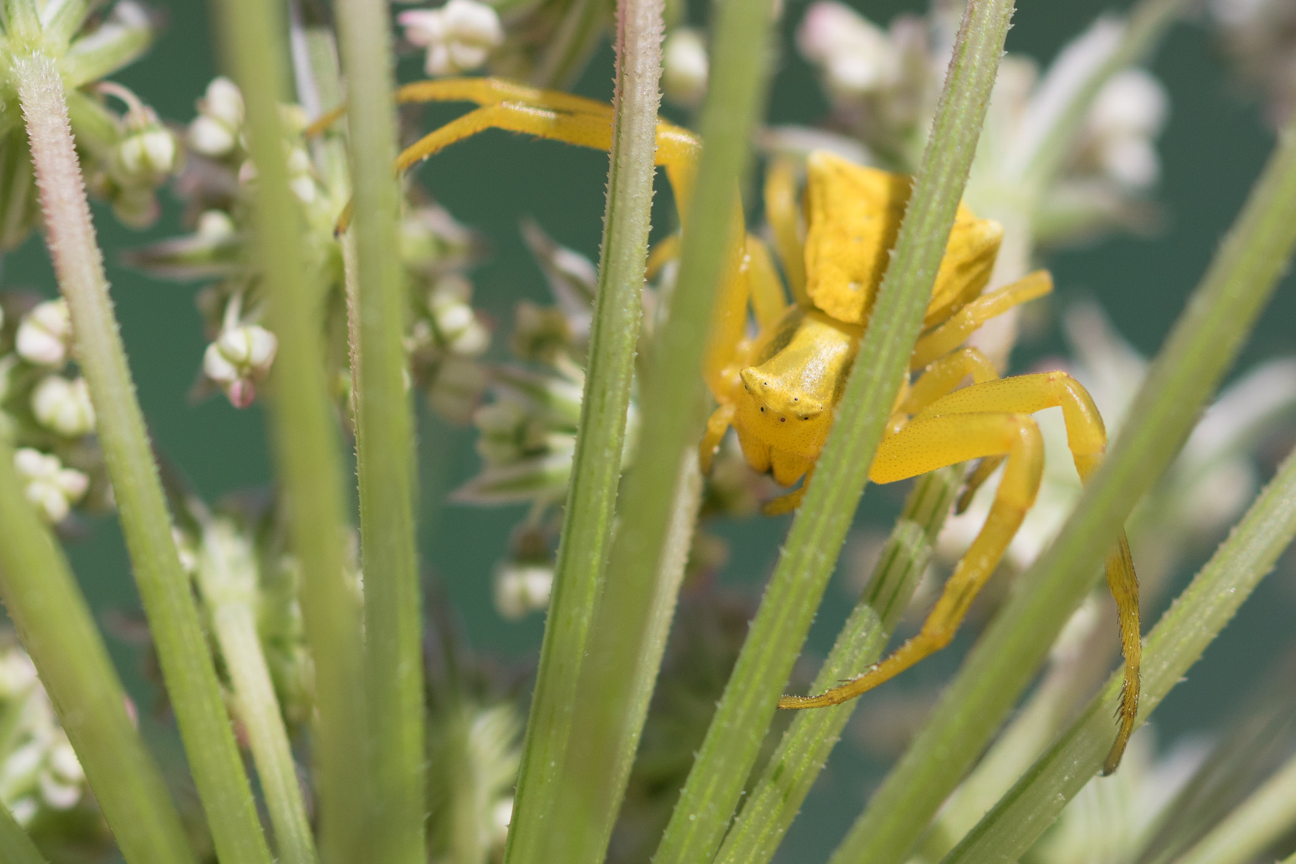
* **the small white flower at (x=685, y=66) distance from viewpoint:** 4.7 cm.
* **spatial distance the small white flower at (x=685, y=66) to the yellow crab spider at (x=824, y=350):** 1.0 cm.
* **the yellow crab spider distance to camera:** 4.3 cm.
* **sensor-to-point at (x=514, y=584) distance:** 4.6 cm.
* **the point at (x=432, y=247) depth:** 4.4 cm.
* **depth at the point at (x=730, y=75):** 2.9 cm.
